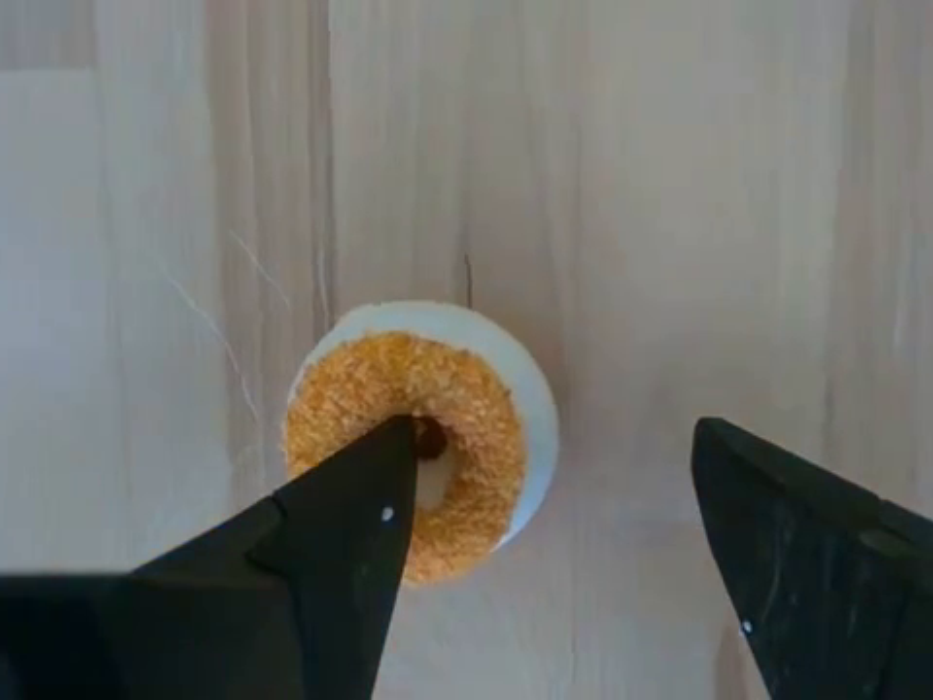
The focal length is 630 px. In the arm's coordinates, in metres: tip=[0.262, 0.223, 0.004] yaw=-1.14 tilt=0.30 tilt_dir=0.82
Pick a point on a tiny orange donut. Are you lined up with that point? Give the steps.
Tiny orange donut: pixel (418, 457)
Where the gripper would land: (566, 447)
Gap right in the picture ≈ -0.023 m
Gap up in the picture ≈ 0.003 m
Picture right, in the arm's axes = (cos(yaw), sin(yaw)) = (cos(-1.14), sin(-1.14)) = (0.418, -0.909)
Picture up, in the arm's axes = (-sin(yaw), cos(yaw)) = (0.909, 0.418)
Move = gap right · picture right + gap up · picture up = -0.023 · (0.418, -0.909) + 0.003 · (0.909, 0.418) = (-0.007, 0.022) m
Target = tip + move = (0.262, 0.223) + (-0.007, 0.022) = (0.255, 0.245) m
Length of the move = √((-0.007)² + 0.022²) = 0.023 m
Lined up (within 0.02 m)? 0.023 ≥ 0.02, so no
